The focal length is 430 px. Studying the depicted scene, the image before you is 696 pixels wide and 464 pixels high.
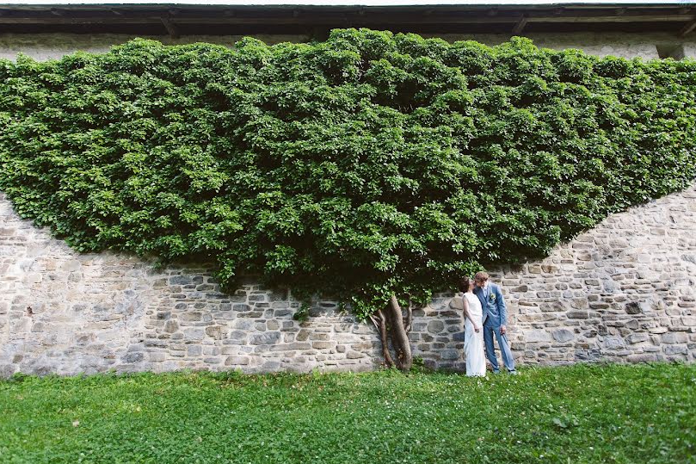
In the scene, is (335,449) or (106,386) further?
(106,386)

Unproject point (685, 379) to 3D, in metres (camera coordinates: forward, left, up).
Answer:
(5.24, -4.18, -1.82)

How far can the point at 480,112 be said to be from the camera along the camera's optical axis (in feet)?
26.3

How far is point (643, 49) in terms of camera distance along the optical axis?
385 inches

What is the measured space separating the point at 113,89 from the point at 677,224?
1093 cm

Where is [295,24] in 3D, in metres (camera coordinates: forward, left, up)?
(9.43, 1.15, 4.56)

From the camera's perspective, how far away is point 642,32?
9881 millimetres

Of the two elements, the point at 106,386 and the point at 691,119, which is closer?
the point at 106,386

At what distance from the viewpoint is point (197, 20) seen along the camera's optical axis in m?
9.20

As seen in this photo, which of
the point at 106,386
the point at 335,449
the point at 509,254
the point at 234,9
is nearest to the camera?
the point at 335,449

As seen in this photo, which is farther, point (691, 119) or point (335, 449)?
point (691, 119)

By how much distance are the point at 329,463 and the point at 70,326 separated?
5.45m

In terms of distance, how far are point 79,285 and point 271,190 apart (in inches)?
143

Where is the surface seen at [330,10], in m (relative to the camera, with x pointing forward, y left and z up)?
(9.07, 0.36, 4.68)

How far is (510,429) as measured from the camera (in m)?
4.34

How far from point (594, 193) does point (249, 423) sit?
23.0 ft

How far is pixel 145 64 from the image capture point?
8192 millimetres

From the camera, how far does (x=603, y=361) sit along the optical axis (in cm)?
710

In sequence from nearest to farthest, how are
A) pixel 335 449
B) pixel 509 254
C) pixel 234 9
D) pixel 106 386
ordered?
pixel 335 449
pixel 106 386
pixel 509 254
pixel 234 9

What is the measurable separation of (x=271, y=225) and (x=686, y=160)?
8.13 metres

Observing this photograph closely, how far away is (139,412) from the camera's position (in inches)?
209

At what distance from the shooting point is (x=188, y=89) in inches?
318

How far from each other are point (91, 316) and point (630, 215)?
9.75 m
